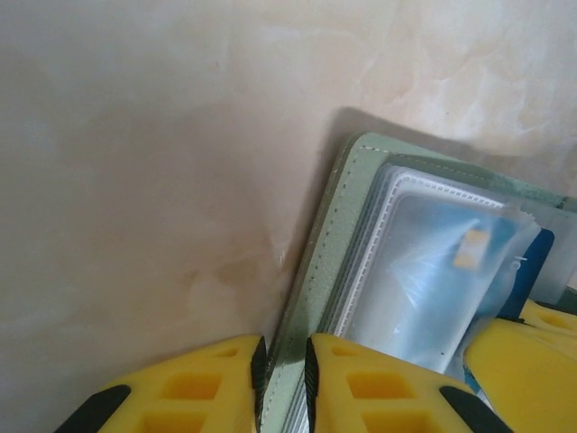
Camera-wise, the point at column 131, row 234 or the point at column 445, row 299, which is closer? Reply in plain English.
Of the point at column 445, row 299 and the point at column 131, row 234, the one nearer the lens is the point at column 131, row 234.
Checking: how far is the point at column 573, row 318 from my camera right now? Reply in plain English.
The camera is separated from the point at column 573, row 318 by 11.9 cm.
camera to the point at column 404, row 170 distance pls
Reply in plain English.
From the lens, the point at column 404, row 170 is about 8.5 cm away.
